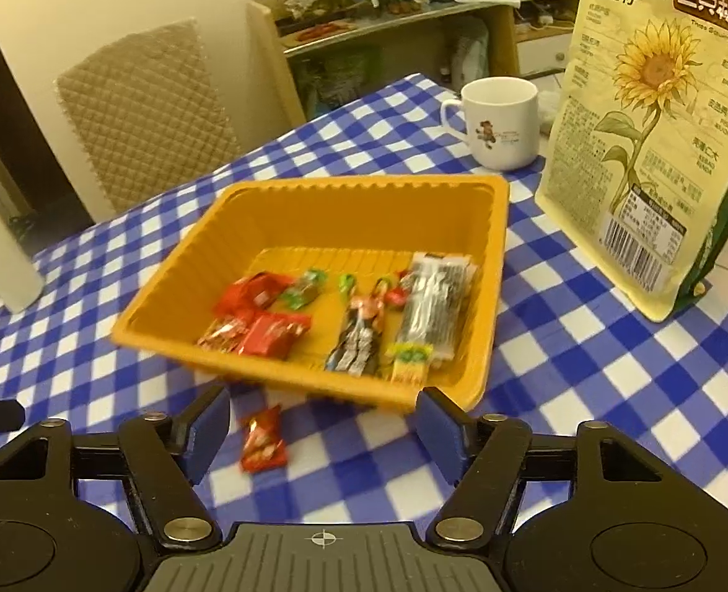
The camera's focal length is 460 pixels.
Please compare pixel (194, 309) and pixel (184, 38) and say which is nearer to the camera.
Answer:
Pixel (194, 309)
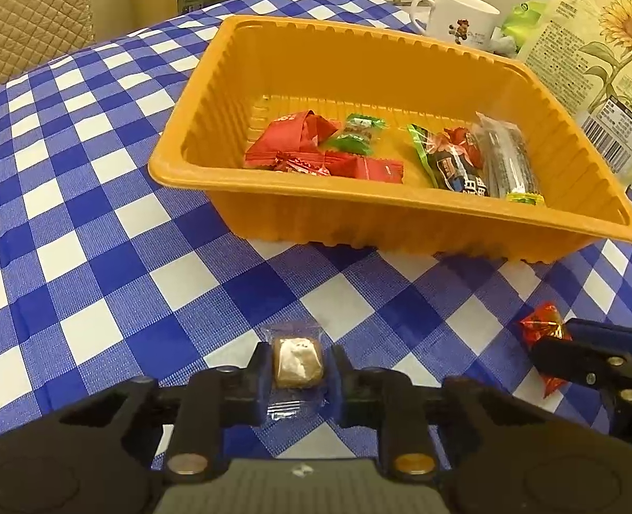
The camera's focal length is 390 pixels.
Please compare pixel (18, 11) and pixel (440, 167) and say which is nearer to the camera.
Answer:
Pixel (440, 167)
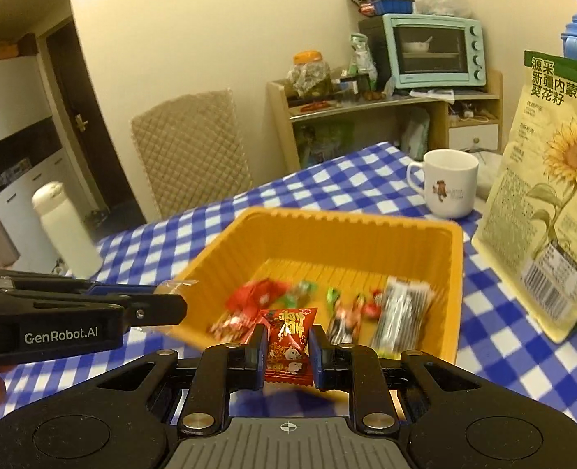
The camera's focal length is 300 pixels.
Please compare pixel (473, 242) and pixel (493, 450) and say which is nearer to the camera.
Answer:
Pixel (493, 450)
